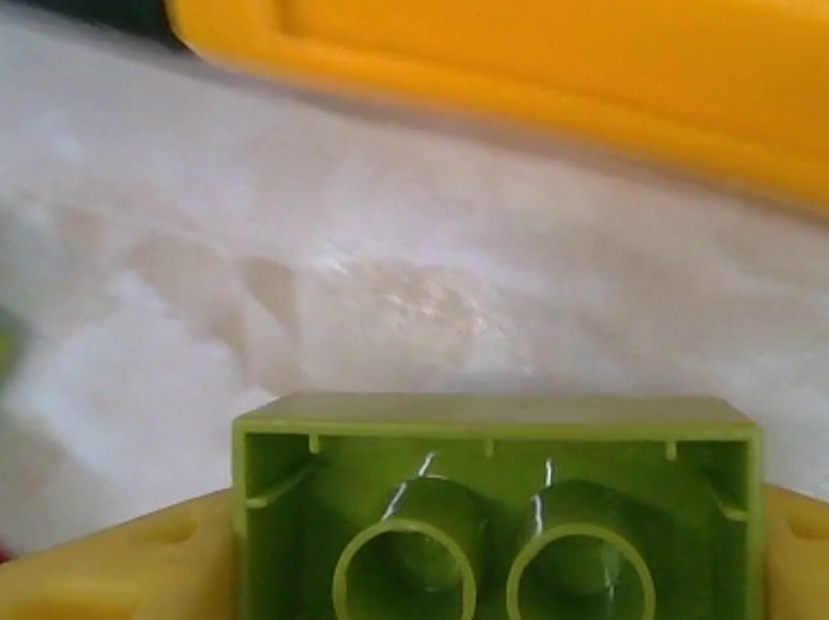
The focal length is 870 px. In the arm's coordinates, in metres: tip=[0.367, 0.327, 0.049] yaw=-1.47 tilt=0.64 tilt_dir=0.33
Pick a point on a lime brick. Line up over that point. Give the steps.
Lime brick: at (496, 540)
Spot straight below the gripper: (482, 534)
Offset right in the image ≈ 0.003 m
Offset up in the image ≈ 0.002 m
Image right, in the arm's axes = (cos(yaw), sin(yaw)) = (cos(-1.47), sin(-1.47)) = (0.101, -0.995)
Image up, in the arm's axes = (-sin(yaw), cos(yaw)) = (0.995, 0.101)
Move = offset right * image right + offset up * image up = 0.003 * (0.101, -0.995) + 0.002 * (0.995, 0.101) = (0.002, -0.003) m
New position = tip + move = (0.367, 0.327) + (0.002, -0.003) = (0.369, 0.324) m
Distance to move = sqrt(0.002^2 + (-0.003)^2) = 0.004 m
Lined up before the move (within 0.02 m)? 0.004 < 0.02, so yes
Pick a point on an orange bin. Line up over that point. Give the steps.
Orange bin: at (652, 69)
Spot straight below the gripper: (482, 534)
Offset right in the image ≈ 0.020 m
Offset up in the image ≈ 0.050 m
Image right, in the arm's axes = (cos(yaw), sin(yaw)) = (cos(-1.47), sin(-1.47)) = (0.101, -0.995)
Image up, in the arm's axes = (-sin(yaw), cos(yaw)) = (0.995, 0.101)
Move = offset right * image right + offset up * image up = 0.020 * (0.101, -0.995) + 0.050 * (0.995, 0.101) = (0.052, -0.015) m
New position = tip + move = (0.367, 0.327) + (0.052, -0.015) = (0.419, 0.312) m
Distance to move = sqrt(0.052^2 + (-0.015)^2) = 0.054 m
Lined up before the move (within 0.02 m)? 0.054 >= 0.02, so no
